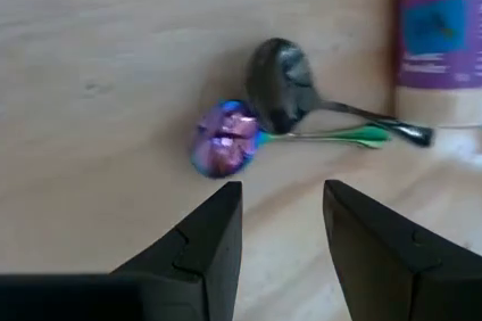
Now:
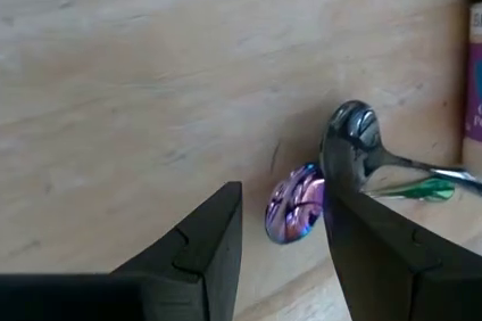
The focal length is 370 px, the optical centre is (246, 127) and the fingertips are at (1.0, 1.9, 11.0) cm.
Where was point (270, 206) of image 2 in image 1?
[194, 136]
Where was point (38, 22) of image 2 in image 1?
out of view
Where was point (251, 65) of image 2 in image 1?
[175, 0]
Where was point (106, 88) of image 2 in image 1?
[15, 13]
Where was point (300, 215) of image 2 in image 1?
[230, 148]
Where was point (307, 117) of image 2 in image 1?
[235, 56]
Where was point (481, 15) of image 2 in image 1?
out of view
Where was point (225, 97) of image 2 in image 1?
[149, 31]
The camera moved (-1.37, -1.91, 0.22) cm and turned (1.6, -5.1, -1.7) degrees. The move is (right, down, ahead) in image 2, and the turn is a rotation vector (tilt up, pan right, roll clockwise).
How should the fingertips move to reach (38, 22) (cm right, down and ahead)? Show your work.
Same point in image 1: out of view, so can't triangulate
Depth ≈ 9.3 cm
Right of the camera = (x − centre x) × depth ÷ focal length = (38 − 246) × 9.3 ÷ 370 = -5.2 cm
Down from the camera = (y − centre y) × depth ÷ focal length = (22 − 127) × 9.3 ÷ 370 = -2.6 cm
From the fingertips = (right, down, depth) − fingertips = (-5.2, -2.6, 9.3) − (1.0, 1.9, 11.0) = (-6.2, -4.5, -1.7) cm
Between the fingers? no
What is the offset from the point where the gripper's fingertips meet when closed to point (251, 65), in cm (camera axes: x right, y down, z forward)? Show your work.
Same point in image 1: (175, 0)
Lens distortion: small
Without the rotation = (175, 0) rotated by (-1.6, 5.1, 1.7) degrees = (213, 11)
Disparity in y = 11 − 65 = -54 px
Pixels from centre = 11 − 127 = -116 px
Depth = (focal length × move down − pixels from centre × move ahead) ÷ disparity = (370 × (-1.91) − (-116) × 0.22) ÷ (-54) = (-706.7 − (-25.52)) ÷ (-54) = -681.18 ÷ (-54) = 12.6 cm
Right of the camera = (x − centre x) × depth ÷ focal length = (251 − 246) × 12.6 ÷ 370 = 0.2 cm
Down from the camera = (y − centre y) × depth ÷ focal length = (65 − 127) × 12.6 ÷ 370 = -2.1 cm
From the fingertips = (right, down, depth) − fingertips = (0.2, -2.1, 12.6) − (1.0, 1.9, 11.0) = (-0.8, -4.0, 1.6) cm
Between the fingers? no
